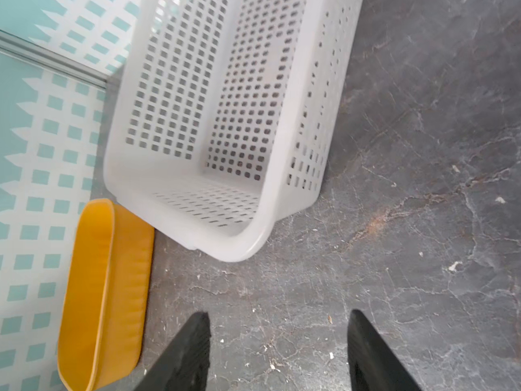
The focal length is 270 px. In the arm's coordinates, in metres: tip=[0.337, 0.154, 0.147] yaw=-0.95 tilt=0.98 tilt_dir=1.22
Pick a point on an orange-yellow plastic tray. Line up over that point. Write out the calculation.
Orange-yellow plastic tray: at (104, 309)
Going straight down, the gripper lands at: (397, 294)
Error right in the image ~ -0.343 m
Error up in the image ~ -0.031 m
Image right, in the arm's axes = (cos(yaw), sin(yaw)) = (cos(-0.95), sin(-0.95)) = (0.582, -0.813)
Image up, in the arm's axes = (-sin(yaw), cos(yaw)) = (0.813, 0.582)
Move = error right * image right + error up * image up = -0.343 * (0.582, -0.813) + (-0.031) * (0.813, 0.582) = (-0.225, 0.261) m
Goal = tip + move = (0.337, 0.154) + (-0.225, 0.261) = (0.112, 0.415) m
Length of the move = sqrt((-0.225)**2 + 0.261**2) = 0.345 m
Lined up before moving (within 0.02 m)? 0.345 >= 0.02, so no
